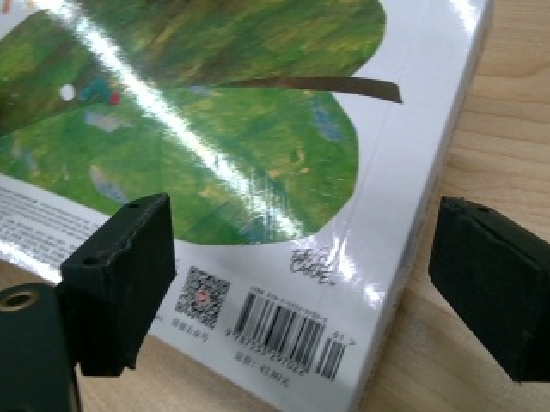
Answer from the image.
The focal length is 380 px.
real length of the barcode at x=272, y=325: 2 centimeters
